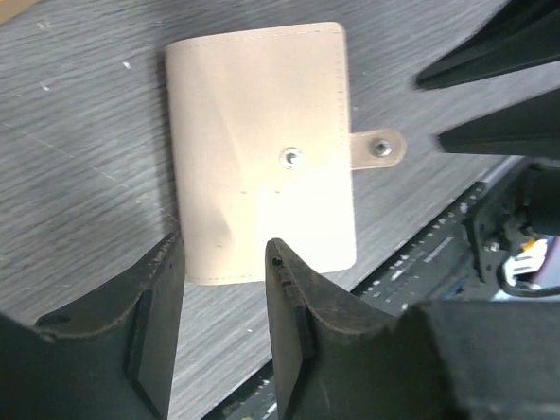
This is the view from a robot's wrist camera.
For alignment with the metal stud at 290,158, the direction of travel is right.
